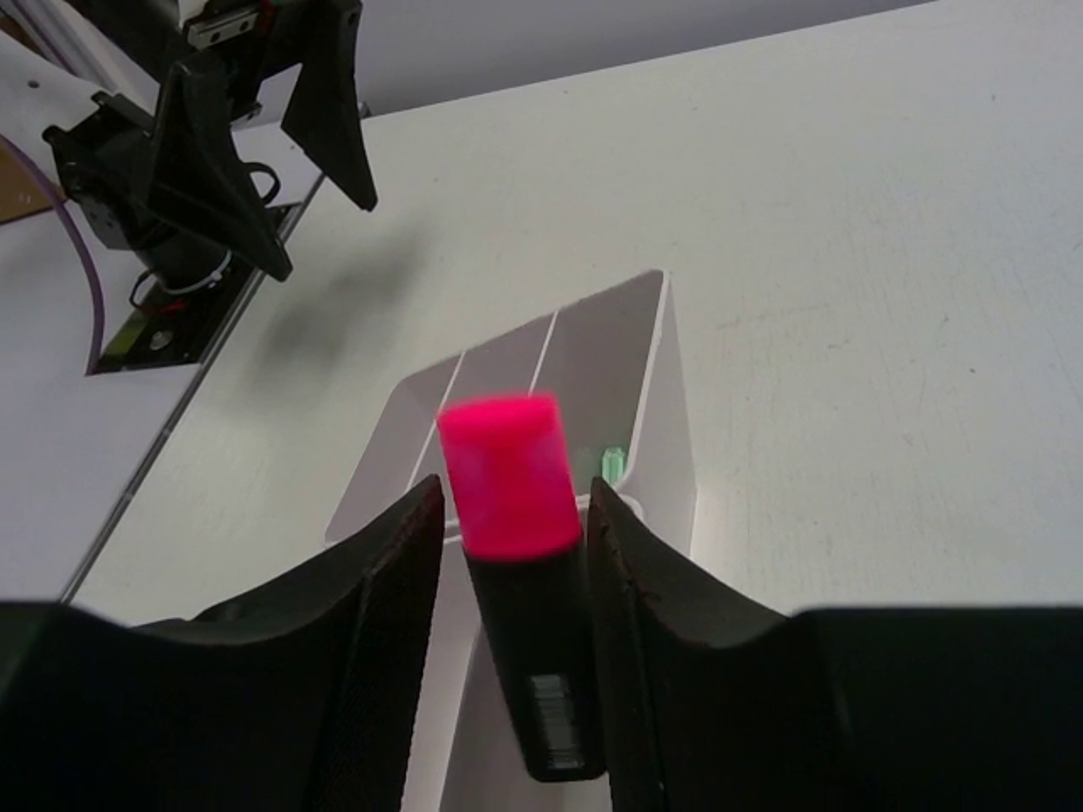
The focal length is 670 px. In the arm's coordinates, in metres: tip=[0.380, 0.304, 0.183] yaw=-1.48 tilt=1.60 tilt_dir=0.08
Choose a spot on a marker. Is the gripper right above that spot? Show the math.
Marker: pixel (508, 482)
Going straight down, the gripper lands at: (513, 489)
Offset right in the image: about 0.004 m
Offset up in the image: about -0.009 m
Image right, in the arm's axes = (cos(yaw), sin(yaw)) = (cos(-1.48), sin(-1.48)) = (0.091, -0.996)
Image up, in the arm's axes = (-sin(yaw), cos(yaw)) = (0.996, 0.091)
Move = offset right * image right + offset up * image up = 0.004 * (0.091, -0.996) + (-0.009) * (0.996, 0.091) = (-0.009, -0.005) m
Target = tip + move = (0.380, 0.304) + (-0.009, -0.005) = (0.371, 0.299) m
Distance to move = sqrt((-0.009)^2 + (-0.005)^2) = 0.010 m
Lined up (within 0.02 m)? 0.010 < 0.02, so yes
